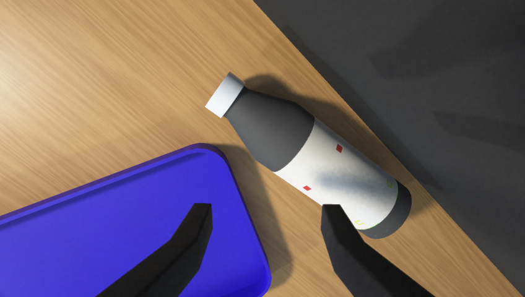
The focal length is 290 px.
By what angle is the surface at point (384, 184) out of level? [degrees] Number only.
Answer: 39
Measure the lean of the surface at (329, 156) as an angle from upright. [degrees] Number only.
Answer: 71
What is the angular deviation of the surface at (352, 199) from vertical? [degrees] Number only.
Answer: 76
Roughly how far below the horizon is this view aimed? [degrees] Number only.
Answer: 76
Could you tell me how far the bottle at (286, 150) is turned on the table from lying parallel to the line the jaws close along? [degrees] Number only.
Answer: 36
